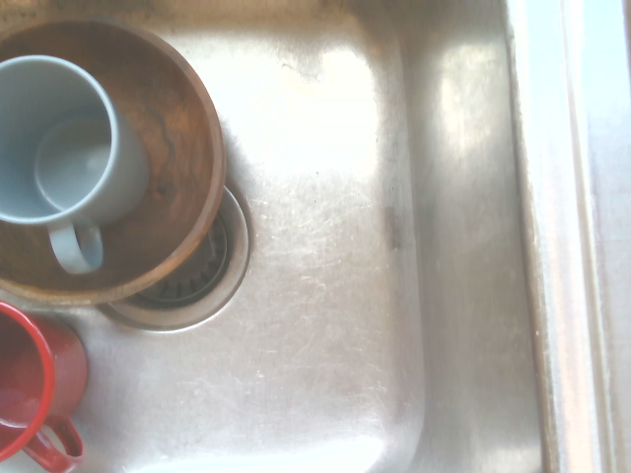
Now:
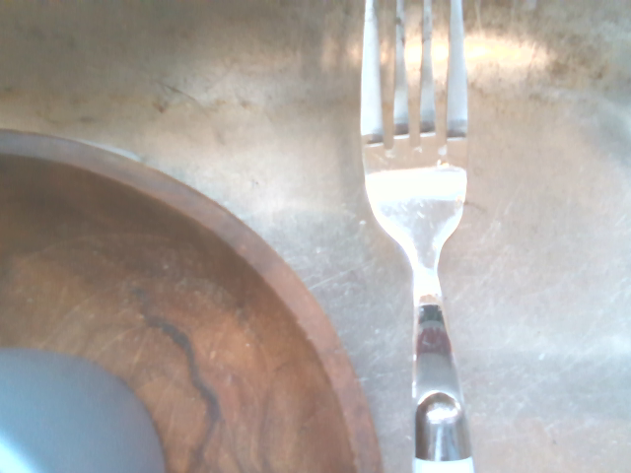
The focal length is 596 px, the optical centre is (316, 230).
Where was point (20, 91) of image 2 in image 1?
out of view
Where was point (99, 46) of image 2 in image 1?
out of view
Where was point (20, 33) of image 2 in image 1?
out of view
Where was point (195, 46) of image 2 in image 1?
out of view
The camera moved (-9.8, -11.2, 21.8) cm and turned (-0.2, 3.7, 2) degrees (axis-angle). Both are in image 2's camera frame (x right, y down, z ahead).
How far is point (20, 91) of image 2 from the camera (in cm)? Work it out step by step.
Match in image 1: out of view, so can't triangulate
Depth ≈ 18.3 cm
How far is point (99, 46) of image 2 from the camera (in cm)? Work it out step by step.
Match in image 1: out of view, so can't triangulate
Depth ≈ 18.4 cm
